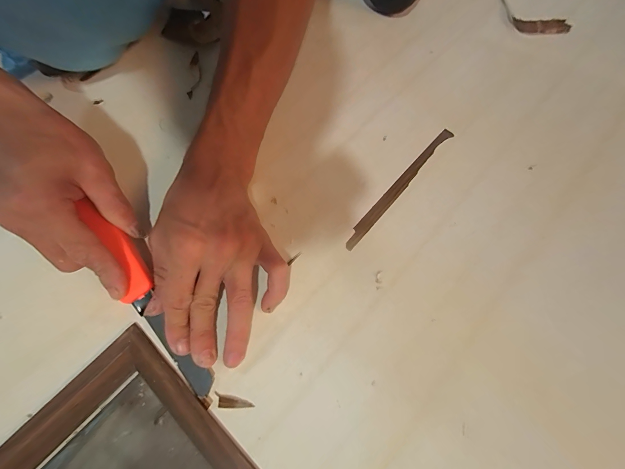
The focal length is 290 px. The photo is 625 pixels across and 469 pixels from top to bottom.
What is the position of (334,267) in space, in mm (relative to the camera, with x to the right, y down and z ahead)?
(19, 28, 249)

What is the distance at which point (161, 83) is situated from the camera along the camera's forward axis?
336 millimetres

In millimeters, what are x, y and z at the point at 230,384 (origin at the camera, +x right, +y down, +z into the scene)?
(-60, 110, 215)

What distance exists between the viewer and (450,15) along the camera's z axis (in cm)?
38.1

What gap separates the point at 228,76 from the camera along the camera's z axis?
0.23 meters

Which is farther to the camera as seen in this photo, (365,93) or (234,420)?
(365,93)

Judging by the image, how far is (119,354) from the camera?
0.731 feet

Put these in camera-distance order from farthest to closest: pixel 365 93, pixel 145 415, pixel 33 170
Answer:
pixel 145 415, pixel 365 93, pixel 33 170

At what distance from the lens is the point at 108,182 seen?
22.9 centimetres

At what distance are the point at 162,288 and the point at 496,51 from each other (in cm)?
43.3

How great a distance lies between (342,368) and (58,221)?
223mm

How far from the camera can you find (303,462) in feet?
0.64

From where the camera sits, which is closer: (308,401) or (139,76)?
(308,401)

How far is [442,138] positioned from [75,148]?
0.32 metres

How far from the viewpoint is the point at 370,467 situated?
19.5 centimetres

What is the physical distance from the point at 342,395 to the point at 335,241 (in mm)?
119

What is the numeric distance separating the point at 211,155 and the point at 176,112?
13.1 cm

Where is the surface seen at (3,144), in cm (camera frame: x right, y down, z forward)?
(-21.3, -6.2, 20.2)

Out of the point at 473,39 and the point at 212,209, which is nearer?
the point at 212,209

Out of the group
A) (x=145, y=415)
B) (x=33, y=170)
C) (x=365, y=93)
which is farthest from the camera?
(x=145, y=415)

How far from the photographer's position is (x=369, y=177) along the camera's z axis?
28.4cm

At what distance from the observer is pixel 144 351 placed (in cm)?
22.2

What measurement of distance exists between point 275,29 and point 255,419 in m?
0.29
